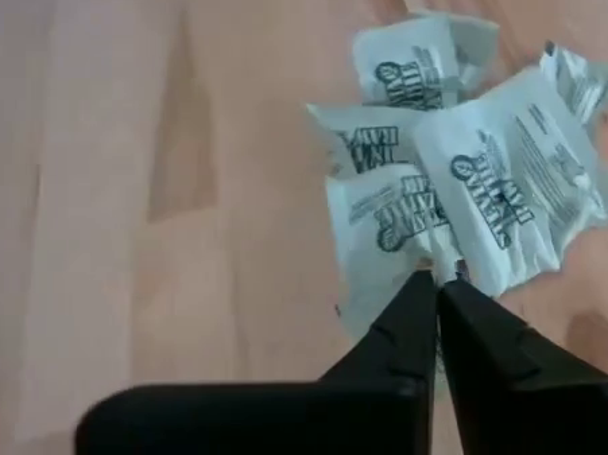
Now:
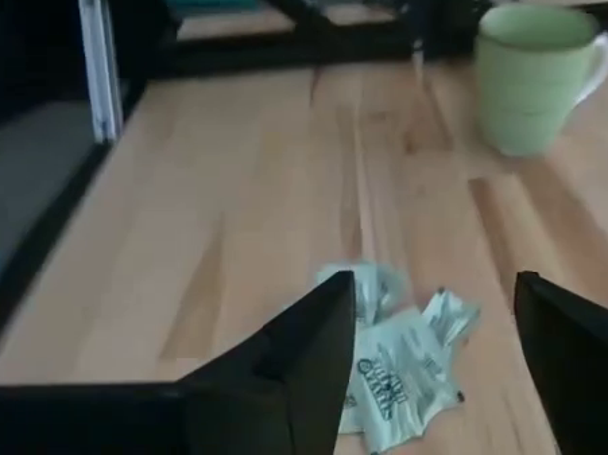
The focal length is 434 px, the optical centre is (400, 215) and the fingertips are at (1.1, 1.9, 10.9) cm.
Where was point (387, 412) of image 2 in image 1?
[503, 237]
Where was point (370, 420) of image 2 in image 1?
[478, 247]
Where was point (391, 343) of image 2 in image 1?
[500, 130]
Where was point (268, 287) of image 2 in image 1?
[278, 88]
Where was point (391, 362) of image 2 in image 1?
[502, 161]
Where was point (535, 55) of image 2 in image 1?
out of view
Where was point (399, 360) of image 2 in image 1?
[515, 156]
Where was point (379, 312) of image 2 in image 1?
[463, 93]
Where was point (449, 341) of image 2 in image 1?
[584, 121]
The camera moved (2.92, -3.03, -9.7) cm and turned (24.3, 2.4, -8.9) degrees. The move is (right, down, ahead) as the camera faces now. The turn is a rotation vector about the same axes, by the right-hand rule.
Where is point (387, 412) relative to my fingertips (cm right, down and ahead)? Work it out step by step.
In image 1: (503, 237)
Lens distortion: small
With the camera's turn undone = (503, 237) rotated by (-24.3, -2.4, 8.9) degrees = (475, 453)
Shift in x = 475 - 387 = 88 px
Pixels from centre = 475 - 400 = 75 px
Depth = (focal length × move right - pixels from centre × move ahead) / shift = (434 × 2.92 - 75 × (-9.7)) / 88 = (1267.28 - (-727.5)) / 88 = 1994.78 / 88 = 22.7 cm
Right of the camera = (x - centre x) × depth / focal length = (387 - 400) × 22.7 / 434 = -0.7 cm
Down from the camera = (y - centre y) × depth / focal length = (412 - 215) × 22.7 / 434 = 10.3 cm
From the fingertips = (right, down, depth) - fingertips = (-0.7, 10.3, 22.7) - (1.1, 1.9, 10.9) = (-1.8, 8.4, 11.8) cm
If I closed now, would that point be between the fingertips? no
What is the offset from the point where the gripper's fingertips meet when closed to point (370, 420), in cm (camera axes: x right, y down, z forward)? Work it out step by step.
In image 1: (478, 247)
Lens distortion: small
With the camera's turn undone = (478, 247) rotated by (-24.3, -2.4, 8.9) degrees = (446, 462)
Shift in x = 446 - 370 = 76 px
Pixels from centre = 446 - 400 = 46 px
Depth = (focal length × move right - pixels from centre × move ahead) / shift = (434 × 2.92 - 46 × (-9.7)) / 76 = (1267.28 - (-446.2)) / 76 = 1713.48 / 76 = 22.5 cm
Right of the camera = (x - centre x) × depth / focal length = (370 - 400) × 22.5 / 434 = -1.6 cm
Down from the camera = (y - centre y) × depth / focal length = (420 - 215) × 22.5 / 434 = 10.6 cm
From the fingertips = (right, down, depth) - fingertips = (-1.6, 10.6, 22.5) - (1.1, 1.9, 10.9) = (-2.7, 8.7, 11.6) cm
If I closed now, would that point be between the fingertips? no
